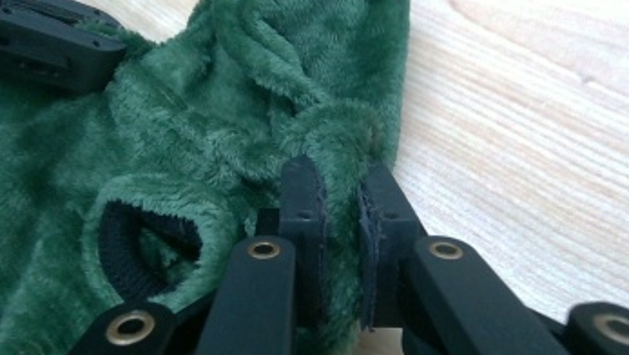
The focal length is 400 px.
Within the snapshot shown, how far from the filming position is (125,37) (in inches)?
5.84

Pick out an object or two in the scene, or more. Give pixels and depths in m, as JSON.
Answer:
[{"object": "fabric", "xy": [341, 183], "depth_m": 0.089}]

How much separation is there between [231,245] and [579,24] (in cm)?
14.7

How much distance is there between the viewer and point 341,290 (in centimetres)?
8.3

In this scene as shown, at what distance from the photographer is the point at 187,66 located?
141 millimetres

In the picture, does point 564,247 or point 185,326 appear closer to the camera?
point 185,326

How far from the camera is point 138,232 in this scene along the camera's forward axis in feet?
0.311

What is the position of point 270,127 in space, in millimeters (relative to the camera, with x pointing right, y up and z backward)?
(-13, 15, -115)

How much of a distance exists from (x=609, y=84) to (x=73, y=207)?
0.173 m

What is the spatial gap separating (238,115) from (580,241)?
0.107 meters

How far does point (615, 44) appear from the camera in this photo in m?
0.139

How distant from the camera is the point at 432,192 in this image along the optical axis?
12.6cm

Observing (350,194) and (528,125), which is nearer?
(350,194)

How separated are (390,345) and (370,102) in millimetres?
63

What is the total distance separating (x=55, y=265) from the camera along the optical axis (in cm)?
9.3

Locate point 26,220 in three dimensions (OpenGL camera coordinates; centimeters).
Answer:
(-8.3, -1.2, -11.0)

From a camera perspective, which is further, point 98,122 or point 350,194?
point 98,122

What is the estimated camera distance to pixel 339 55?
0.116 m
